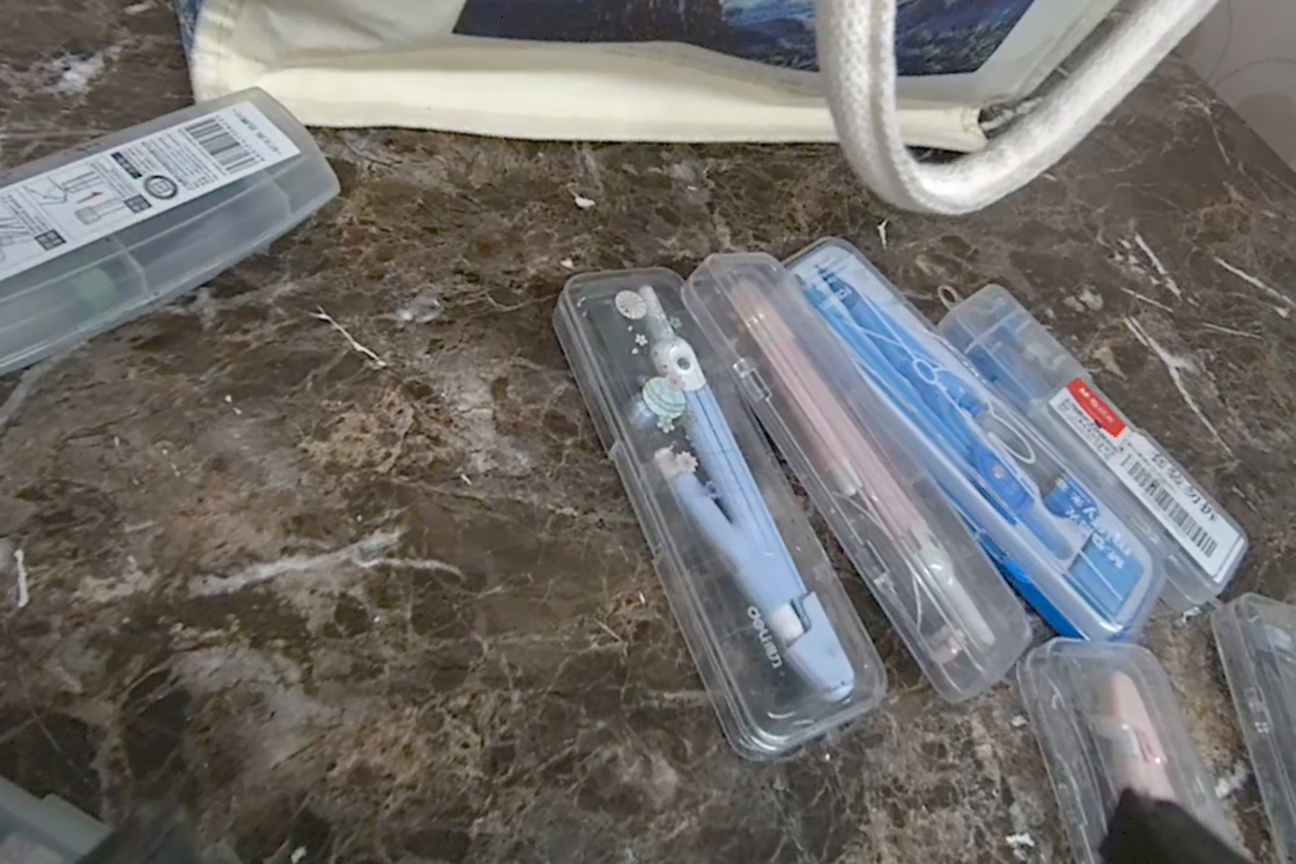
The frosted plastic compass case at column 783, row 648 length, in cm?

13.6cm

